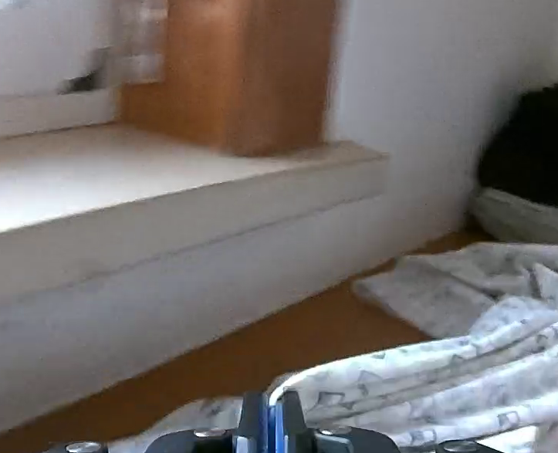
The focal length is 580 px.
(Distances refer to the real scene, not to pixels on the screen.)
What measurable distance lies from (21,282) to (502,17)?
0.557 meters

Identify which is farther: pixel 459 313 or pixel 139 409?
pixel 459 313

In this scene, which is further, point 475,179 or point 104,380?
point 475,179

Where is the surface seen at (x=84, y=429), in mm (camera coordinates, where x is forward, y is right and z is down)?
(255, -94, 97)

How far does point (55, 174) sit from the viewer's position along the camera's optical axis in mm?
244

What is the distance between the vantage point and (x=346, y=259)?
446mm

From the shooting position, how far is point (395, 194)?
1.610 ft

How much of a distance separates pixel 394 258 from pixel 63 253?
36.1 cm

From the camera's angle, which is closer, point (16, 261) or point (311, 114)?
point (16, 261)

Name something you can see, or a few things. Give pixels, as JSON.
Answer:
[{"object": "window sill", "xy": [12, 201]}, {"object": "garment", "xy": [552, 379]}]

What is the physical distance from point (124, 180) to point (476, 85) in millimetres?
428

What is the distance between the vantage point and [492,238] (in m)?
0.606

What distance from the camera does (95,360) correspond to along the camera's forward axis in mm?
273

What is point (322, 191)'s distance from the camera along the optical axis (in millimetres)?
318

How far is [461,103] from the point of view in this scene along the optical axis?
1.770ft

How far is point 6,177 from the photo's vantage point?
0.232 m

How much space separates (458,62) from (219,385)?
377mm

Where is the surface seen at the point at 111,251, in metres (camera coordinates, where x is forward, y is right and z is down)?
(0.217, -0.064, 0.009)
